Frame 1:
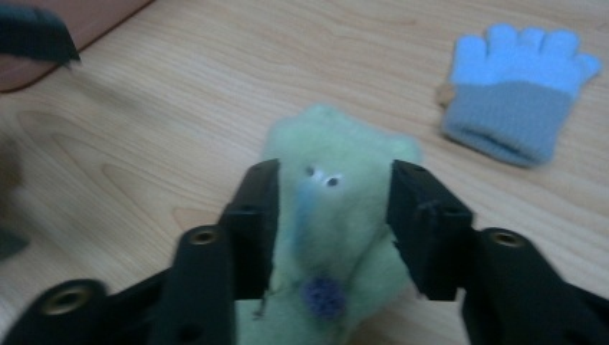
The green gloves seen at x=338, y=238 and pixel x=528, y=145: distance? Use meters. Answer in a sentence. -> The green gloves seen at x=338, y=238 and pixel x=528, y=145 are 0.131 m apart.
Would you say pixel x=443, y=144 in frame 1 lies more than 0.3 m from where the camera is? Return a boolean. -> False
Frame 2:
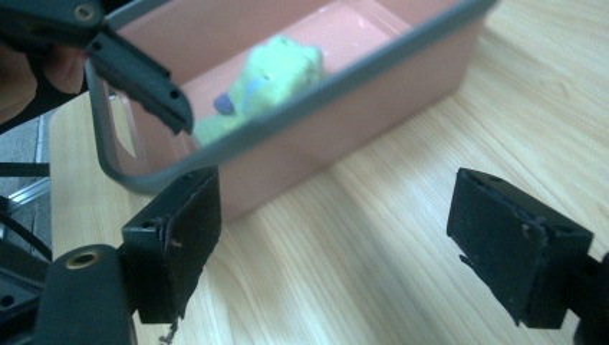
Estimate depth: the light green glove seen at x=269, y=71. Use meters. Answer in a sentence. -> The camera depth at the light green glove seen at x=269, y=71 is 0.227 m.
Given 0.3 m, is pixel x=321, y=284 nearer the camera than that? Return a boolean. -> True
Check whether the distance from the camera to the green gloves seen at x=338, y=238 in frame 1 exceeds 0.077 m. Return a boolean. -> True
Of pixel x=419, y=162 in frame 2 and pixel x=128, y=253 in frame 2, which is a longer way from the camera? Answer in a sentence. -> Out of pixel x=419, y=162 in frame 2 and pixel x=128, y=253 in frame 2, the one further from the camera is pixel x=419, y=162 in frame 2.
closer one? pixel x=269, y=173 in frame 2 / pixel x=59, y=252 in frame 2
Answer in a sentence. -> Pixel x=269, y=173 in frame 2 and pixel x=59, y=252 in frame 2 differ in depth, and the closer of them is pixel x=269, y=173 in frame 2.
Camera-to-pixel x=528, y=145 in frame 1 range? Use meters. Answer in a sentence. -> Relative to the camera, pixel x=528, y=145 in frame 1 sits at a depth of 0.163 m.
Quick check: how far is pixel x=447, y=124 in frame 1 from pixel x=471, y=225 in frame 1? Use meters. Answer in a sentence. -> As the crow flies, pixel x=447, y=124 in frame 1 to pixel x=471, y=225 in frame 1 is 0.123 m.
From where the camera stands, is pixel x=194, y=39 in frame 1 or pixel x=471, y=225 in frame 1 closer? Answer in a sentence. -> Of pixel x=194, y=39 in frame 1 and pixel x=471, y=225 in frame 1, nearest the camera position is pixel x=471, y=225 in frame 1.
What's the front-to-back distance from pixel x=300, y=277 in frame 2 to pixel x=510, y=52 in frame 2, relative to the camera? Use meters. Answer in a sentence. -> Relative to pixel x=300, y=277 in frame 2, pixel x=510, y=52 in frame 2 is further back by 0.052 m.
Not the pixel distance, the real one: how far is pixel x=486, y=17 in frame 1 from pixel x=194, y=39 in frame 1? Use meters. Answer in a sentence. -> As the crow flies, pixel x=486, y=17 in frame 1 to pixel x=194, y=39 in frame 1 is 0.236 m.
